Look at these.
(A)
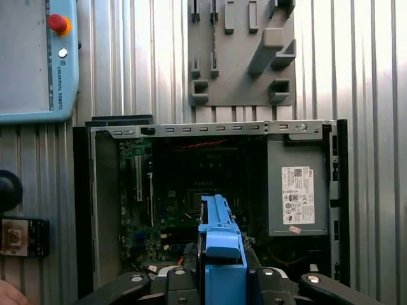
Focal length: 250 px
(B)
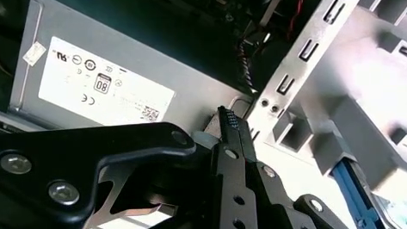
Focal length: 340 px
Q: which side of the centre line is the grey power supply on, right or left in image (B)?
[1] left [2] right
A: 1
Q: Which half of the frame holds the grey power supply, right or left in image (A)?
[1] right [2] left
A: 1
